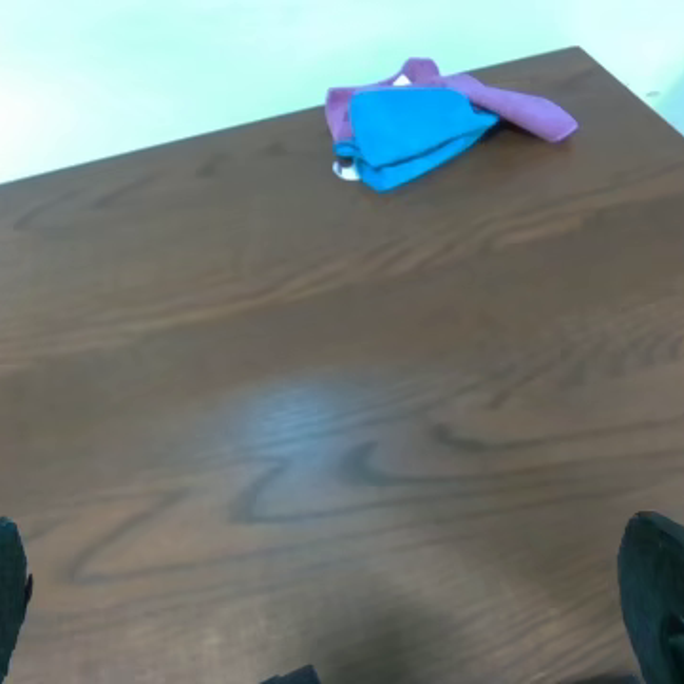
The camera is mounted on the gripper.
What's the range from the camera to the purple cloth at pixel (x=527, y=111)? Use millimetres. 706 millimetres
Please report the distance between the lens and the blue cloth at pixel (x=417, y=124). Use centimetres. 69.5 centimetres
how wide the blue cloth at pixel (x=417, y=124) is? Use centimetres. 14.7 centimetres
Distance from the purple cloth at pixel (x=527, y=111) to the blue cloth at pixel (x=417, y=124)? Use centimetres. 13.1 centimetres
